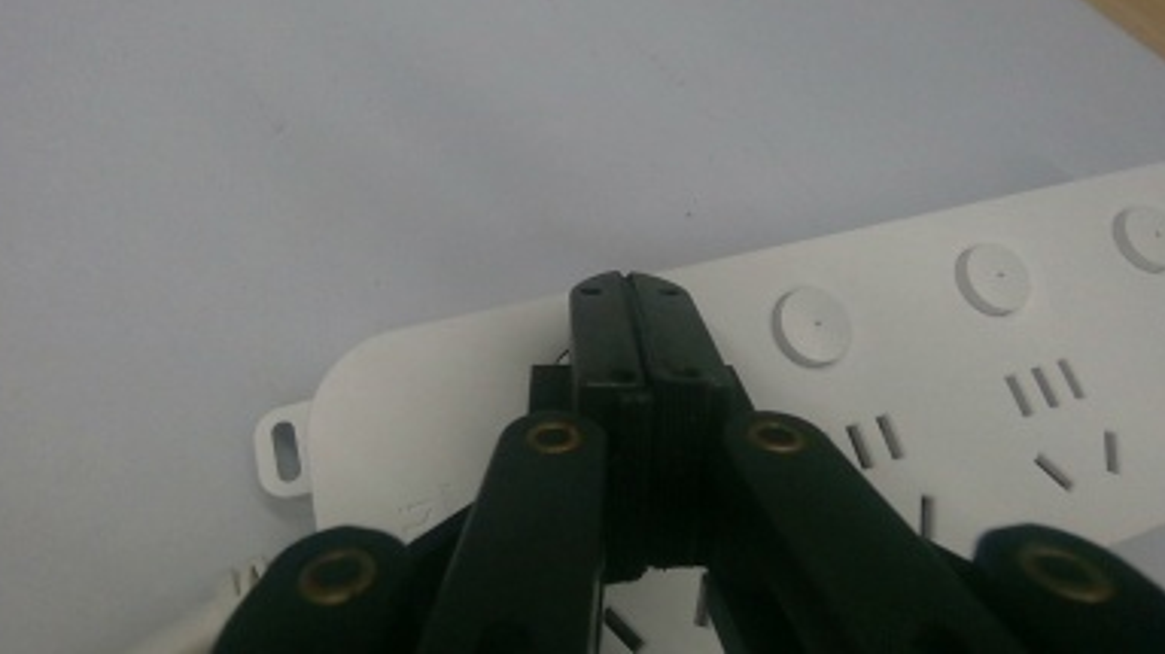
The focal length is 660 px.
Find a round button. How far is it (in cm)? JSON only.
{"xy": [813, 323], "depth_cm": 12.1}
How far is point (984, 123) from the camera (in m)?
0.191
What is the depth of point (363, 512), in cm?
9.9
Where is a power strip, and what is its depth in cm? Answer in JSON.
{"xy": [968, 333], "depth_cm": 12.7}
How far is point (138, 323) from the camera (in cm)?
13.2
